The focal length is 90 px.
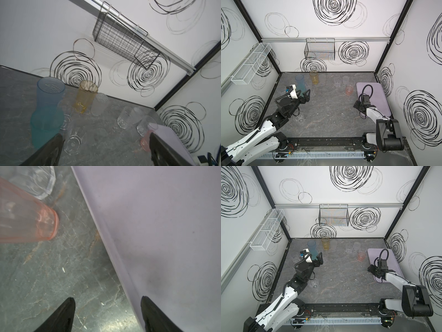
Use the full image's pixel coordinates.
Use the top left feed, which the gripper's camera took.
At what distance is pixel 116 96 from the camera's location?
741mm

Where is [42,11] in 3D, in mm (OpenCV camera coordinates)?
(-300, -291, 397)

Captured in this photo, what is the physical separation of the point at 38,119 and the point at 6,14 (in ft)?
1.496

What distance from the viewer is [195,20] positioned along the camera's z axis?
0.547 meters

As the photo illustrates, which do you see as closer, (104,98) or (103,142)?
(103,142)

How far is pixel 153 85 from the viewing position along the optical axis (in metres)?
0.766

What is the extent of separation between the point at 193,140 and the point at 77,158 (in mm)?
755

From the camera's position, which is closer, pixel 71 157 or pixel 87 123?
pixel 71 157

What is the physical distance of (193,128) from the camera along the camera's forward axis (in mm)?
661

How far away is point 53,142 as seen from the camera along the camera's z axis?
77 mm

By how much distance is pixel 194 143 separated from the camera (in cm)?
63.6

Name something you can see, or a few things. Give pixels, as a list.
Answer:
- clear tumbler (72, 142)

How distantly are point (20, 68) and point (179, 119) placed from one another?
3.645ft

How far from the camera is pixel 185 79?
770mm

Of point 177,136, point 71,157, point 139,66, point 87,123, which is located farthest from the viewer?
point 177,136

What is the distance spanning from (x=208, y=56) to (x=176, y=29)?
34.8 centimetres

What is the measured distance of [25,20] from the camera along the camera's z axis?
15.70 inches

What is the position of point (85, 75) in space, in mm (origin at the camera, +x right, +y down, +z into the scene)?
(-166, -47, 598)
